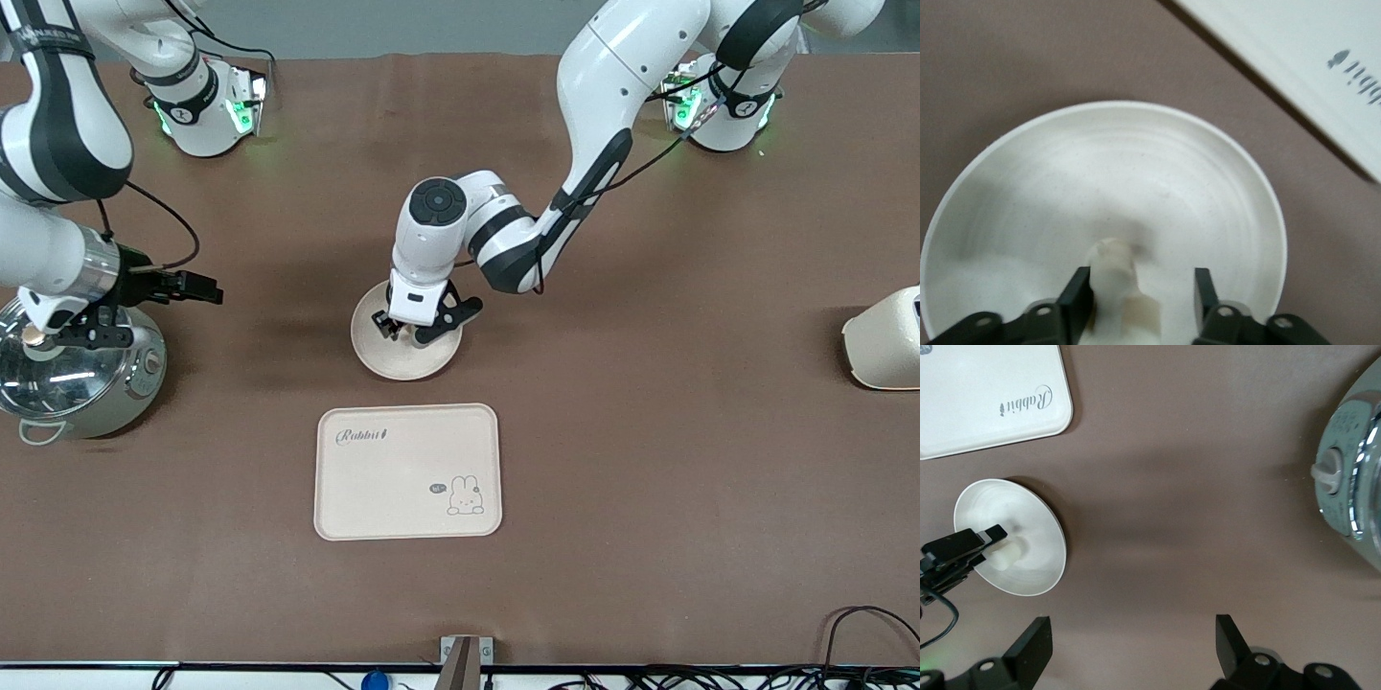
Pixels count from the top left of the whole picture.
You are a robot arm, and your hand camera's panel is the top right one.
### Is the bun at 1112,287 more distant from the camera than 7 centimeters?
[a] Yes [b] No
a

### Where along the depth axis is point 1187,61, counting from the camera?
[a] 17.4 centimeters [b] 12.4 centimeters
a

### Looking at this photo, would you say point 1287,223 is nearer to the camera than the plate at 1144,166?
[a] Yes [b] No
b

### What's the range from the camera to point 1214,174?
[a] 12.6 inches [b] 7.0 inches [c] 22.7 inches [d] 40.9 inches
b

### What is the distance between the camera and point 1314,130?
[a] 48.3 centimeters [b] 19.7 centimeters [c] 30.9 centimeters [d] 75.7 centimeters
b

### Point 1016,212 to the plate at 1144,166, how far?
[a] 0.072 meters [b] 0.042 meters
a

